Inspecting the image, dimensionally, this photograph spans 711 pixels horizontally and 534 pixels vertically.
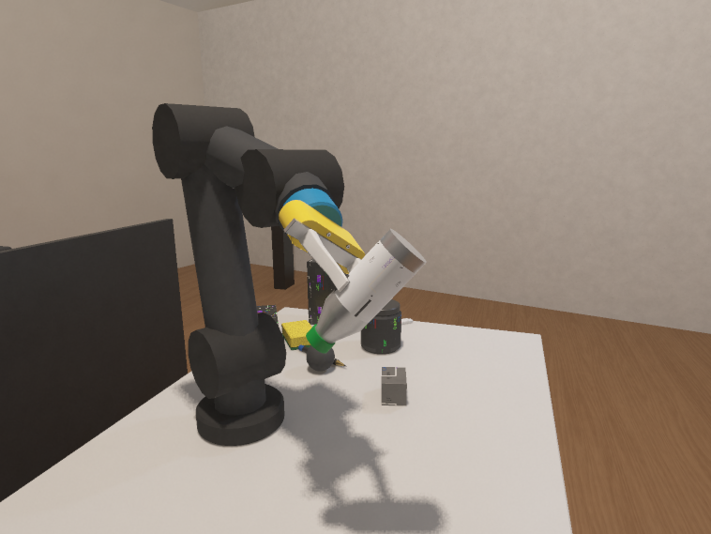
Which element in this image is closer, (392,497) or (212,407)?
(392,497)

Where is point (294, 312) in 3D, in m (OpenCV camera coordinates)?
(-0.167, 0.123, 1.253)

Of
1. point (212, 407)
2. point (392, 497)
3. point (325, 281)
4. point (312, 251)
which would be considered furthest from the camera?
point (325, 281)

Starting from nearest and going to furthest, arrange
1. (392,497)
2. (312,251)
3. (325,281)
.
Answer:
(312,251) < (392,497) < (325,281)

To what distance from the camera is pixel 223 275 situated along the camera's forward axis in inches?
26.28

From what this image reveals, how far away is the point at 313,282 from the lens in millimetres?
1131

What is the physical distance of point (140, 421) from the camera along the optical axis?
2.457ft

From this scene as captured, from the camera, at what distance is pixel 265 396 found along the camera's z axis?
2.475ft

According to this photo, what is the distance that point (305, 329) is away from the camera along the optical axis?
1.045 meters

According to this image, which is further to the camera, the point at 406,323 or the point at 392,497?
the point at 406,323

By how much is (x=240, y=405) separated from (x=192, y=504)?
0.153 metres

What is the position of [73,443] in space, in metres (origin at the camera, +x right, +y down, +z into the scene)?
(-0.664, 0.416, 1.097)

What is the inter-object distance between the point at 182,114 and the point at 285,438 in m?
0.490

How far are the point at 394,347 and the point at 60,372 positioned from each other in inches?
29.70

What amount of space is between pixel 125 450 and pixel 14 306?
47.9 cm

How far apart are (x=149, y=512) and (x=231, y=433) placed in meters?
0.144

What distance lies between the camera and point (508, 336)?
107.8 centimetres

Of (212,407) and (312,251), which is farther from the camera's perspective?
(212,407)

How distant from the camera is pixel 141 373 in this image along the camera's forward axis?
1.286 meters

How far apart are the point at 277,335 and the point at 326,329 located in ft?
0.862

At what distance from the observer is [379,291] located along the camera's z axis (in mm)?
449

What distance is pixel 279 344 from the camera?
0.712 m

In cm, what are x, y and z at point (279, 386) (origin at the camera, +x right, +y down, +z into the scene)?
(-14.2, 22.2, 85.8)
